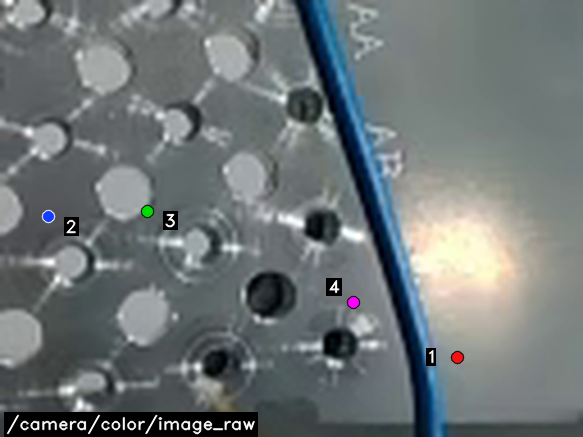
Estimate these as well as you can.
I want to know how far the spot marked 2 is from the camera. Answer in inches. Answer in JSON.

{"value_in": 8.6}

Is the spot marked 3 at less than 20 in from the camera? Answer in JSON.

{"value": true}

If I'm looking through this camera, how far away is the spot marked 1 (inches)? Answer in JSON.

{"value_in": 9.1}

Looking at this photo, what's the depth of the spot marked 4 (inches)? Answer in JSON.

{"value_in": 9.0}

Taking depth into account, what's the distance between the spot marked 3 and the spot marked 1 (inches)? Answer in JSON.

{"value_in": 2.3}

